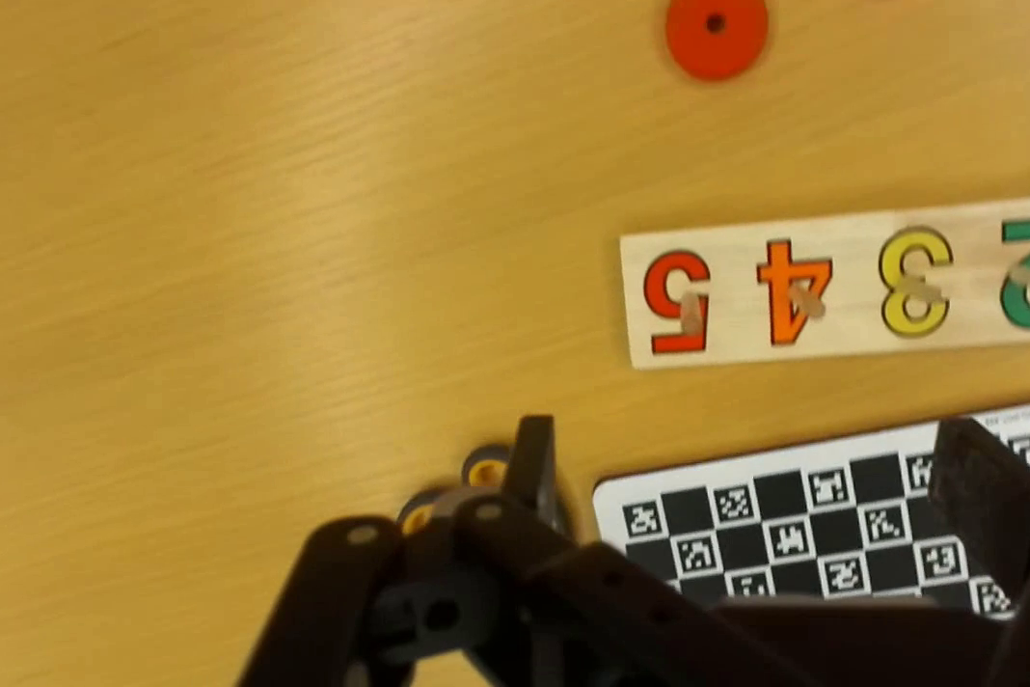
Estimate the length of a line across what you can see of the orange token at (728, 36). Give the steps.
True size ~ 3.6 cm
Edge pixels: (666, 36), (766, 36)
Size in pixels = 766 - 666 = 100 px
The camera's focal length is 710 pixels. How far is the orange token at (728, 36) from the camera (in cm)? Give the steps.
Depth = focal length * true size / size in pixels = 710 * 3.6 / 100 = 25.6 cm
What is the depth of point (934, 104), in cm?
26.5
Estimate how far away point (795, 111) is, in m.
0.27
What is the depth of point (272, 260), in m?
0.30
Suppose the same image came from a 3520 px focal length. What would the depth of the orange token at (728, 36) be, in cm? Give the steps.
Depth = focal length * true size / size in pixels = 3520 * 3.6 / 100 = 126.7 cm
